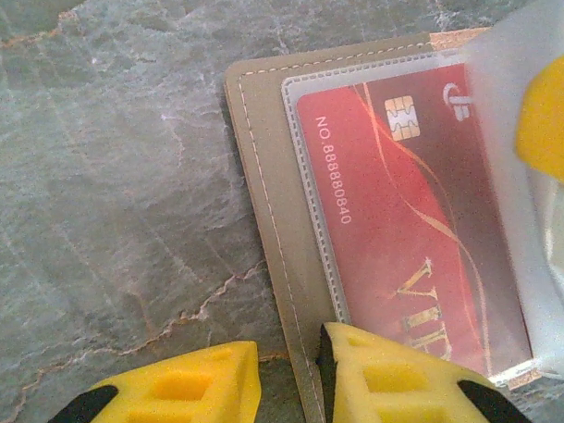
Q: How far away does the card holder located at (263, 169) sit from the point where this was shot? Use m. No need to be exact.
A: 0.09 meters
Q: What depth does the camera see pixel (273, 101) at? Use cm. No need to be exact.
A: 9 centimeters
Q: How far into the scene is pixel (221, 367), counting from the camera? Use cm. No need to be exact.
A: 7 centimeters
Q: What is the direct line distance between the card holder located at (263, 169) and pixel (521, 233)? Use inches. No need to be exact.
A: 3 inches
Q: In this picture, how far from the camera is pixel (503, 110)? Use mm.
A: 93 millimeters
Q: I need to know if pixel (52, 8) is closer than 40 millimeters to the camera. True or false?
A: false
